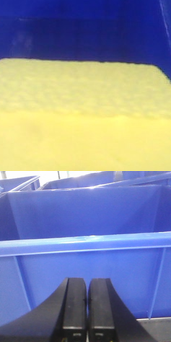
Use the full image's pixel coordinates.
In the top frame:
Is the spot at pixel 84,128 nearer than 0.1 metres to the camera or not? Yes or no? Yes.
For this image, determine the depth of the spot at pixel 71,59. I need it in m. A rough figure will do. It's about 0.47 metres away.
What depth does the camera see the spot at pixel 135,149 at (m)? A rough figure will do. Approximately 0.08 metres.
